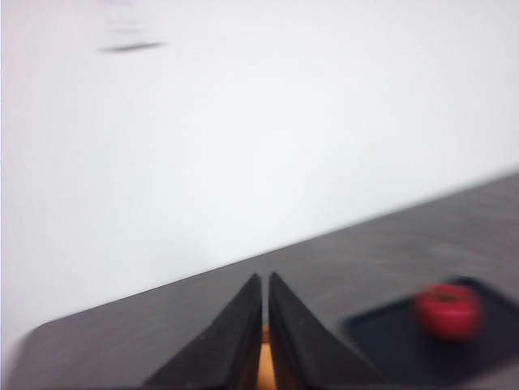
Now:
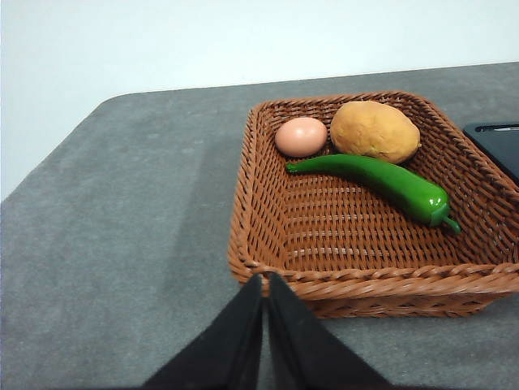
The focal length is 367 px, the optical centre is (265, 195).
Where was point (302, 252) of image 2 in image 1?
out of view
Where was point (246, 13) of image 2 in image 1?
[128, 241]
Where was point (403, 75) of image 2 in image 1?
[270, 254]
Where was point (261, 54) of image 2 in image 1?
[147, 267]
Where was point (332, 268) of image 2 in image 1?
out of view
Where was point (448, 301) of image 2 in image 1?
out of view
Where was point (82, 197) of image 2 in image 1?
out of view
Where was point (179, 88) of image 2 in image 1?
[71, 314]
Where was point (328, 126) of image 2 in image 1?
hidden
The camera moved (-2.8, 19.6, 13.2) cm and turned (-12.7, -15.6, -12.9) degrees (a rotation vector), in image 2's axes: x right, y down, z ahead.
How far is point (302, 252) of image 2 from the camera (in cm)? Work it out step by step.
Match in image 1: out of view, so can't triangulate
Depth by eye: about 29.0 cm
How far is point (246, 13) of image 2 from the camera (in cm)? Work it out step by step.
Match in image 1: (128, 241)
Lens distortion: small
With the camera's turn undone = (128, 241) rotated by (12.7, 15.6, 12.9) degrees = (236, 140)
Parallax in y = 140 - 13 = 127 px
Pixels from centre = 140 - 195 = -55 px
Depth = (focal length * move down - pixels from centre * move ahead) / parallax = (367 * 19.6 - (-55) * 13.2) / 127 = (7193.2 - (-726)) / 127 = 7919.2 / 127 = 62.4 cm
